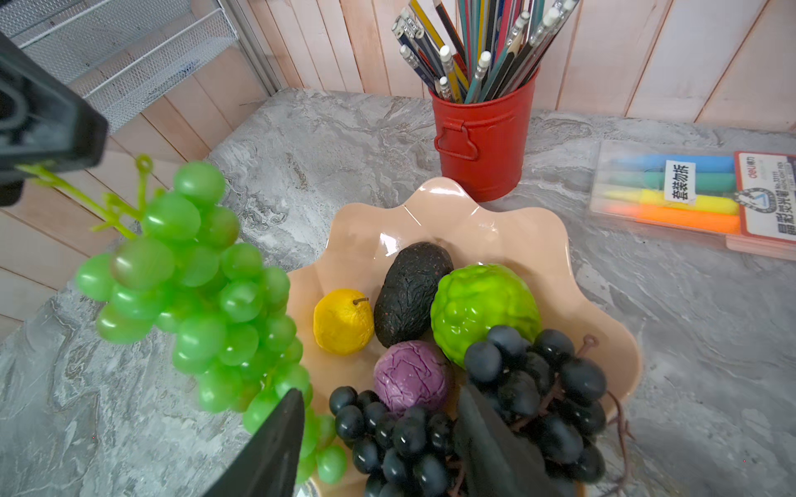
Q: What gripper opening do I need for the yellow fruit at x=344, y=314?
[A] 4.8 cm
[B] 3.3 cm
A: A
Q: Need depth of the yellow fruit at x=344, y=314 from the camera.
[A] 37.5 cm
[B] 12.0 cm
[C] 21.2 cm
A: C
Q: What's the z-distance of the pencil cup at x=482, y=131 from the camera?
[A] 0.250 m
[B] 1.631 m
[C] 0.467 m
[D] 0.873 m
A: A
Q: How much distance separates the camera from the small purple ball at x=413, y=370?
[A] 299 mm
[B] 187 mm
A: B
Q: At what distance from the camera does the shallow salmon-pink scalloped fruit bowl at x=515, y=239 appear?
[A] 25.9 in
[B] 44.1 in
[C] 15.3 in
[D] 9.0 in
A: D
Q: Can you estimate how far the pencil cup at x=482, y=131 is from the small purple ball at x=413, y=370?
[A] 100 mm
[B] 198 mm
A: B
